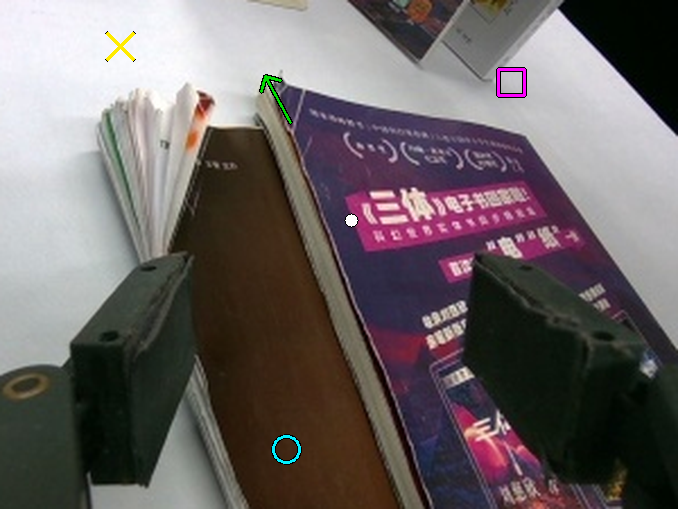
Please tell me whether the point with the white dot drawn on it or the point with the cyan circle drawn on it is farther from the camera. The point with the white dot drawn on it.
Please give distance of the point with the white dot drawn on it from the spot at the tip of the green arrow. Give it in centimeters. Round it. Approx. 10 cm.
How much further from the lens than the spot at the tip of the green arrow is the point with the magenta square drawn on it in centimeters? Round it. Approx. 15 cm.
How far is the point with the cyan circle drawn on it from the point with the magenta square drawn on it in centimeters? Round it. Approx. 34 cm.
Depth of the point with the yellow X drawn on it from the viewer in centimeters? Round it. Approx. 20 cm.
